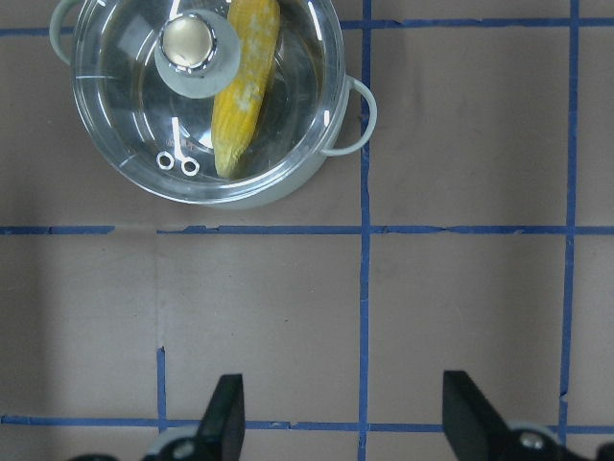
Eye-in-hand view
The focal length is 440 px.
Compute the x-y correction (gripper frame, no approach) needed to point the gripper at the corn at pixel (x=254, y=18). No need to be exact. left 7 centimetres, up 24 centimetres
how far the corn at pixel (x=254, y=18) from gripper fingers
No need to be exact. 38 centimetres
